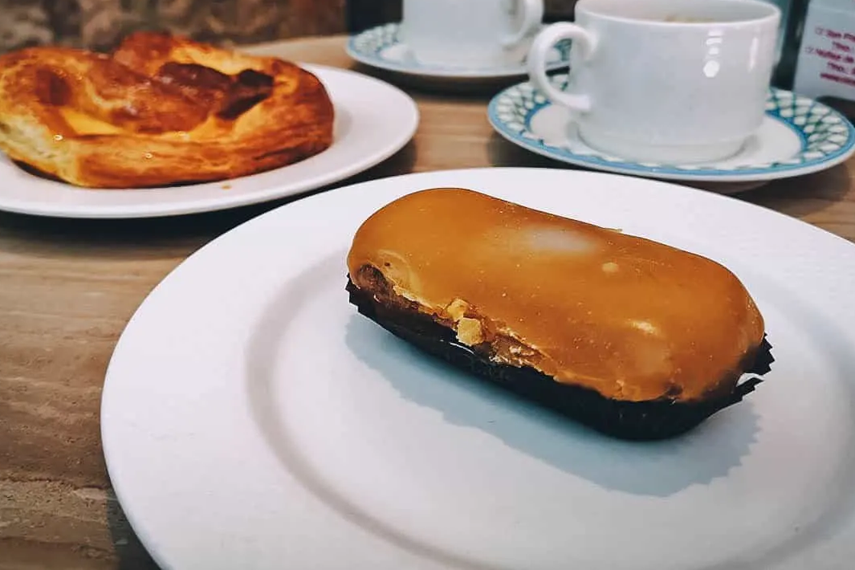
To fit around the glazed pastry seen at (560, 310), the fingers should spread 4.5 centimeters.
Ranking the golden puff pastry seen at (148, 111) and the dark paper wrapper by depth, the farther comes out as the golden puff pastry.
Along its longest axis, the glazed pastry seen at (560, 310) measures 10.6 centimeters.
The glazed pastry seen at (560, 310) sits 28.1 centimeters from the camera.
